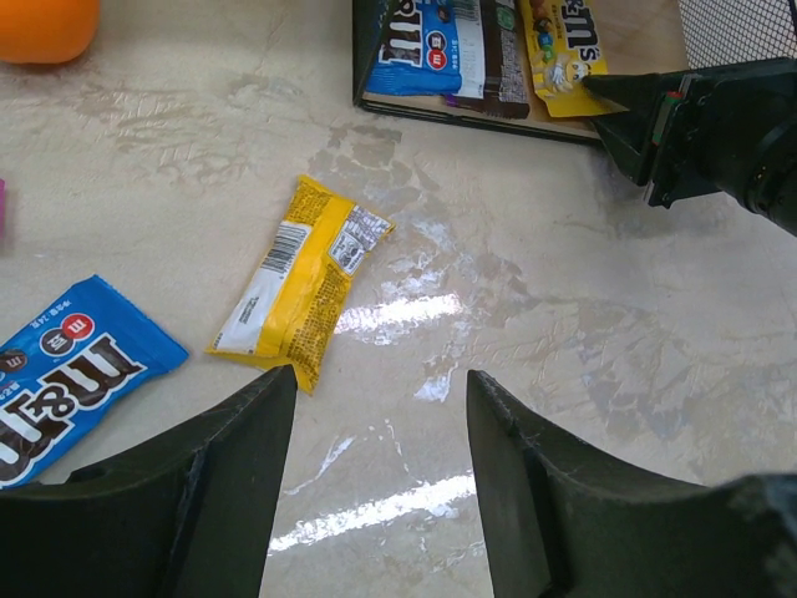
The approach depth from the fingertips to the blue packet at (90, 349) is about 6 centimetres.
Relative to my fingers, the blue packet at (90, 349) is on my left.
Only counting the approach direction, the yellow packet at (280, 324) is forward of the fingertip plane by 8 centimetres.
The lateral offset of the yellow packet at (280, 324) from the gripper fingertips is 6 centimetres left.
